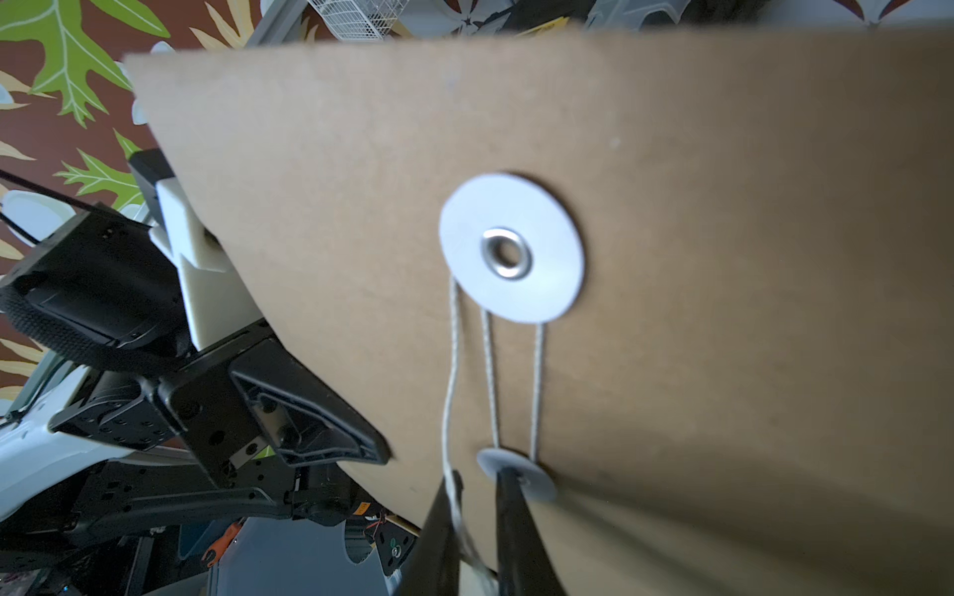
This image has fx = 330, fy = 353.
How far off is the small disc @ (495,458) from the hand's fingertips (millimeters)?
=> about 10 mm
